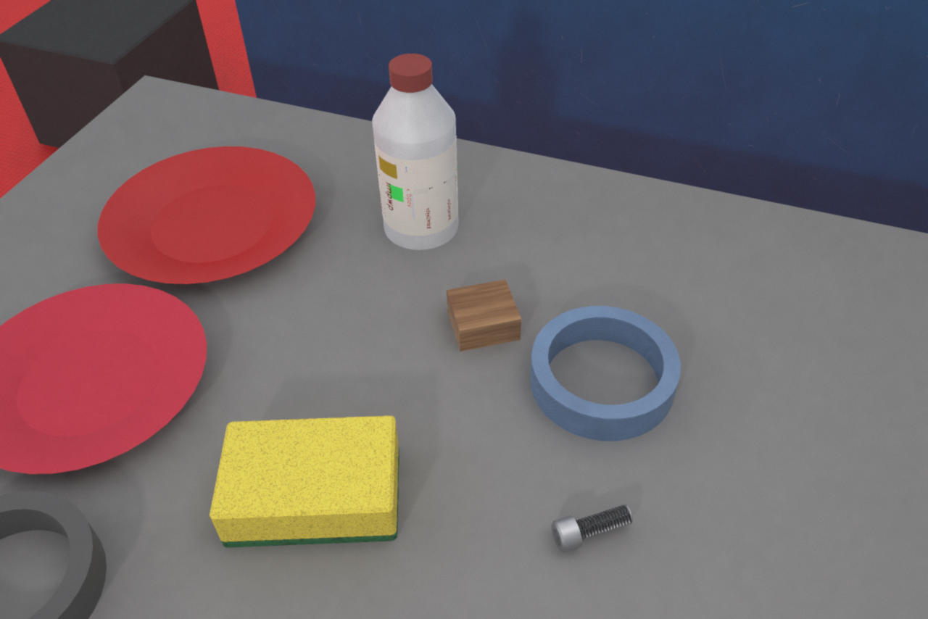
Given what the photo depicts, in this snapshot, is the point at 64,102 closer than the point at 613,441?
No

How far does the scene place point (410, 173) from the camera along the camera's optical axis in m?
0.616

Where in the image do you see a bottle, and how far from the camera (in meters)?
[416,157], 0.606 meters

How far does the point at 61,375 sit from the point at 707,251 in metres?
0.485

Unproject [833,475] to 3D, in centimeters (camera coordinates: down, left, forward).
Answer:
(10.3, -22.8, 52.1)

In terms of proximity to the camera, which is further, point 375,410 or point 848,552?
point 375,410

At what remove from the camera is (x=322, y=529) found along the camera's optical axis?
0.482 metres

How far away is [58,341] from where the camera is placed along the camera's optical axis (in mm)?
603

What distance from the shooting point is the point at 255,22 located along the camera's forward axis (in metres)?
1.006

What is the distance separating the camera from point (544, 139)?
977 mm

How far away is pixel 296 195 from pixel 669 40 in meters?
0.410

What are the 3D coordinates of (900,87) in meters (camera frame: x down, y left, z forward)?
(-0.209, -0.410, 0.793)

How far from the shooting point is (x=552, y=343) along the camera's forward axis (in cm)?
57.2

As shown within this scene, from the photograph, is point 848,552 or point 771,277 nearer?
point 848,552

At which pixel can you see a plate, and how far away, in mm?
(206, 214), 699 mm

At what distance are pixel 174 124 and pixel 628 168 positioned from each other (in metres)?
0.491

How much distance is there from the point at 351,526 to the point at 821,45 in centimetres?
62.8

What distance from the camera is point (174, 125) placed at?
31.40 inches

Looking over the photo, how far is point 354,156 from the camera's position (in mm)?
758
